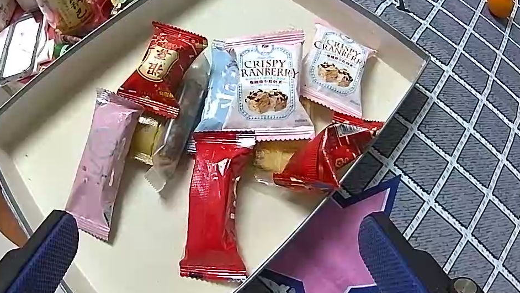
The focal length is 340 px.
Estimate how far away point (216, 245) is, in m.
0.18
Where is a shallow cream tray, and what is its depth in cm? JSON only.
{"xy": [126, 285], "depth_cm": 18.8}
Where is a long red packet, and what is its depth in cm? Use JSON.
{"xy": [217, 208], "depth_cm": 18.6}
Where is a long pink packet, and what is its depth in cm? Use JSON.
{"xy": [102, 162], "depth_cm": 20.3}
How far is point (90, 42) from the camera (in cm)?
25.0
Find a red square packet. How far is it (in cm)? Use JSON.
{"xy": [163, 68], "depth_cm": 20.9}
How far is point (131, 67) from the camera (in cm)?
26.5
